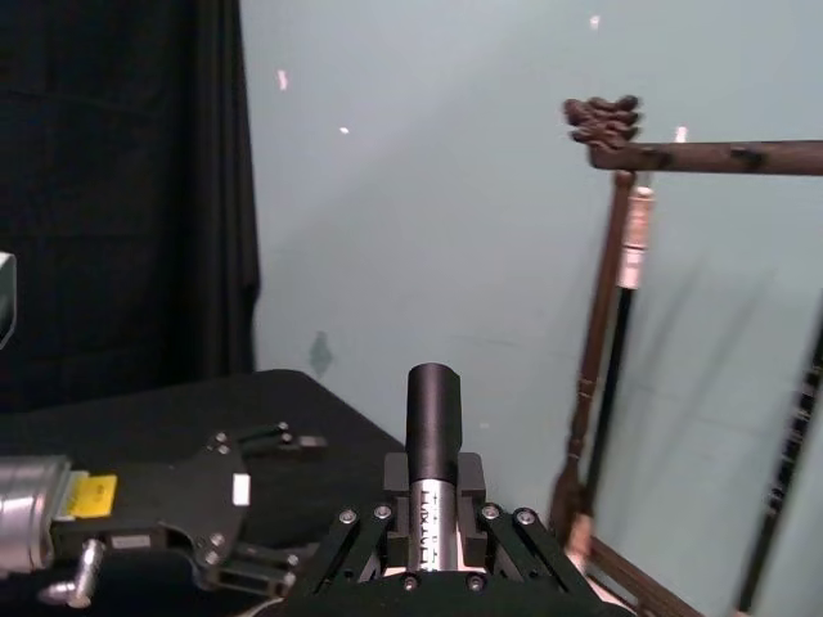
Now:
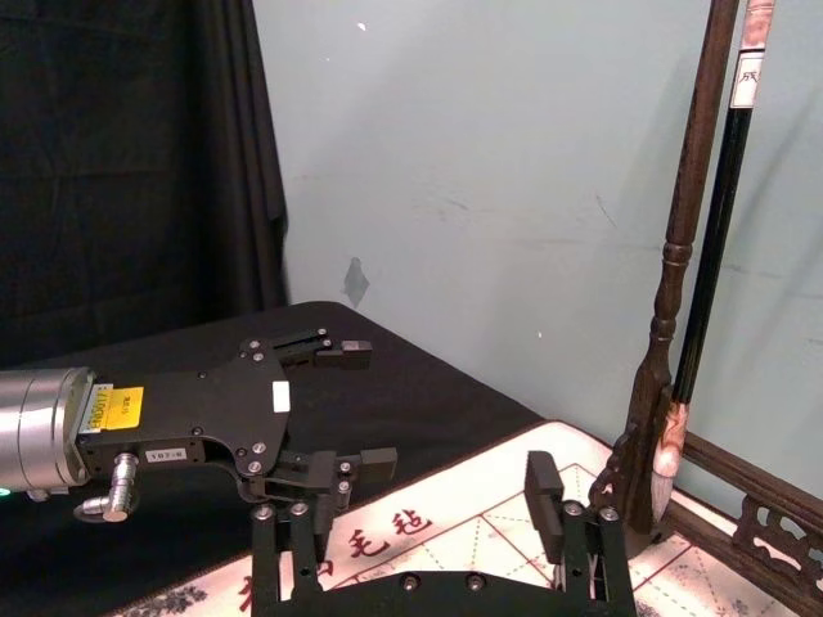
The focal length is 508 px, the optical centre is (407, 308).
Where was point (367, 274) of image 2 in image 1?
[331, 348]
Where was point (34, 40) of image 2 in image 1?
[39, 113]
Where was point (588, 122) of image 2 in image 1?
[532, 246]
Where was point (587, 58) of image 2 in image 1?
[532, 193]
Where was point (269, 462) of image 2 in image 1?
[225, 552]
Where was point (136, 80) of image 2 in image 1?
[131, 152]
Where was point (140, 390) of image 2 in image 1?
[114, 478]
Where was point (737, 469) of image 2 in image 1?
[630, 576]
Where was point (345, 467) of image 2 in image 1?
[292, 559]
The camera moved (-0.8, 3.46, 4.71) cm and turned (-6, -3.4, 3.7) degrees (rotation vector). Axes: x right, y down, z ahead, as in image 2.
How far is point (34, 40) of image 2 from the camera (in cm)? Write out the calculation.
Match in image 1: (39, 113)
Lens distortion: small
With the camera's turn undone = (39, 113) rotated by (6, 3.4, -3.7) degrees = (55, 83)
Shift in y = 83 - 40 = 43 px
Pixels from centre = 83 - 308 = -225 px
Depth = (focal length × move down - pixels from centre × move ahead) / shift = (508 × 3.46 - (-225) × 4.71) / 43 = (1757.68 - (-1059.75)) / 43 = 2817.43 / 43 = 65.5 cm
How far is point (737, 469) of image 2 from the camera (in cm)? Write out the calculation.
Match in image 1: (630, 576)
Lens distortion: small
With the camera's turn undone = (630, 576) rotated by (6, 3.4, -3.7) degrees = (670, 503)
Shift in x = 670 - 737 = -67 px
Pixels from centre = 670 - 407 = 263 px
Depth = (focal length × move right - pixels from centre × move ahead) / shift = (508 × (-0.8) - 263 × 4.71) / (-67) = (-406.4 - 1238.73) / (-67) = -1645.13 / (-67) = 24.6 cm
